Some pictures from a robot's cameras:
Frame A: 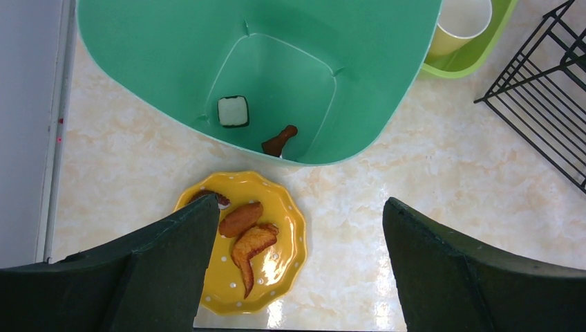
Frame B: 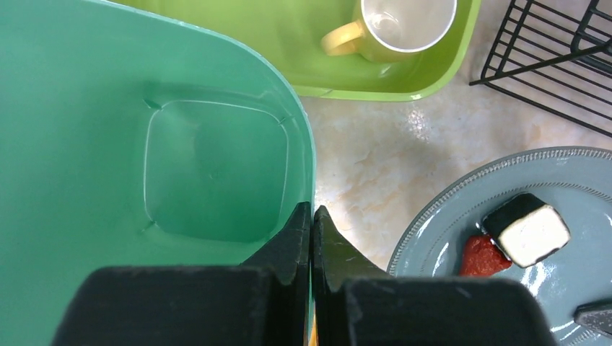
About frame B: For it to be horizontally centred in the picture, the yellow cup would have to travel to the left.
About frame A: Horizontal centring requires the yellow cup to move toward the left.
